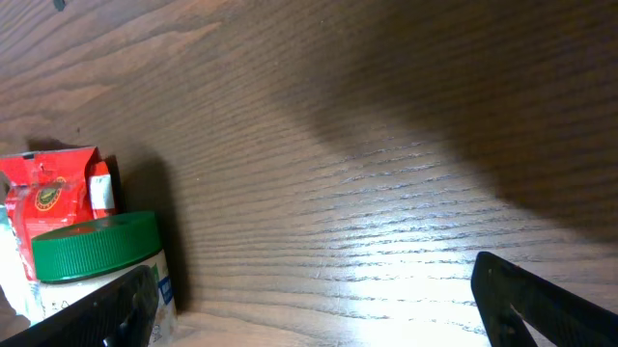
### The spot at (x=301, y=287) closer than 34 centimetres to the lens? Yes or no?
yes

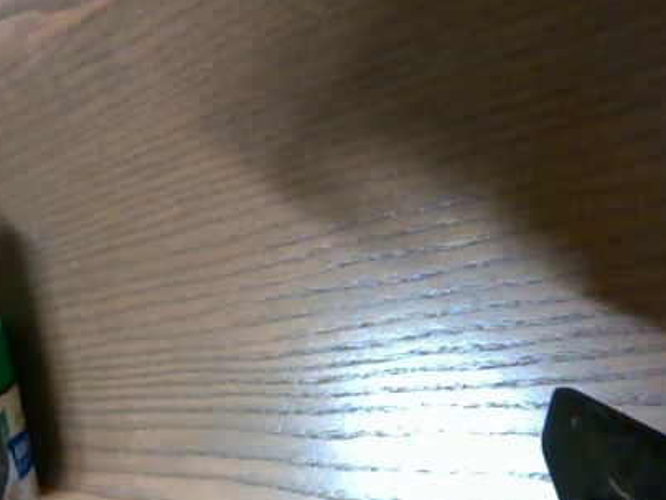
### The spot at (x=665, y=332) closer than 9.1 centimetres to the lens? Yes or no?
no

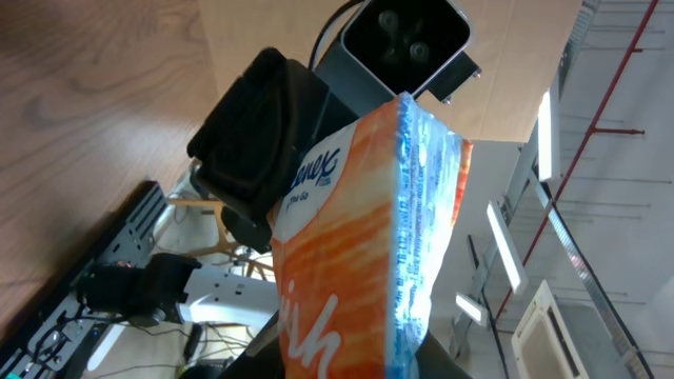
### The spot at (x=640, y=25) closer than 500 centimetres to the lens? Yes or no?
yes

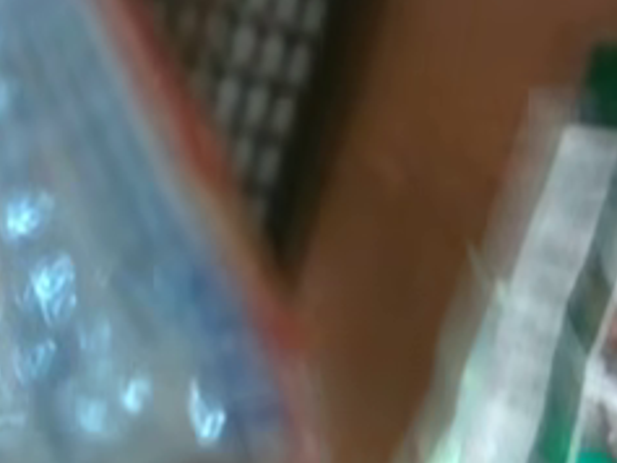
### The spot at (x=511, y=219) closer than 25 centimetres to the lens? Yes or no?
no

